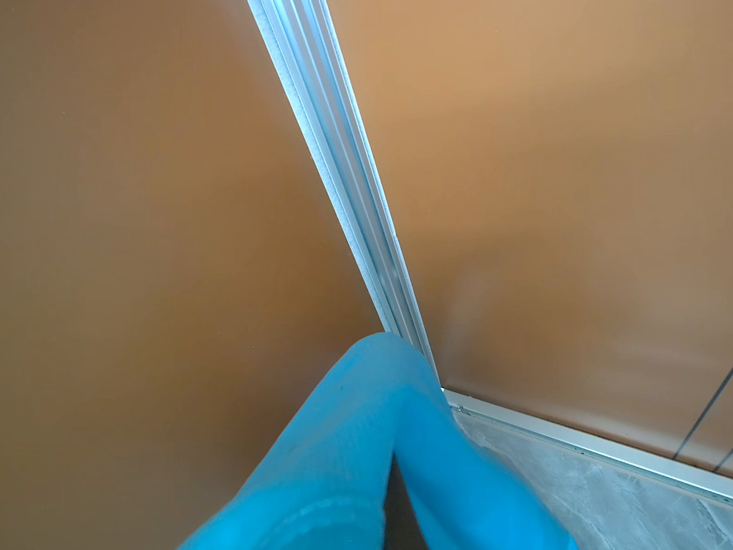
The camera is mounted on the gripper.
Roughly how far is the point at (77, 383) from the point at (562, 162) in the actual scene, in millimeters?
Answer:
Around 351 millimeters.
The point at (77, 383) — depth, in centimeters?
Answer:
It's 17.7 centimeters away.
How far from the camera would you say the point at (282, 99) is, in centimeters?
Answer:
About 26.1 centimeters.
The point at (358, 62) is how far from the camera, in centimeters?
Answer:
26.0 centimeters or so.
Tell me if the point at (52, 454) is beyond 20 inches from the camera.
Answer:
no
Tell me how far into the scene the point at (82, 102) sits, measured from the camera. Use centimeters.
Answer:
Estimated at 16.4 centimeters.
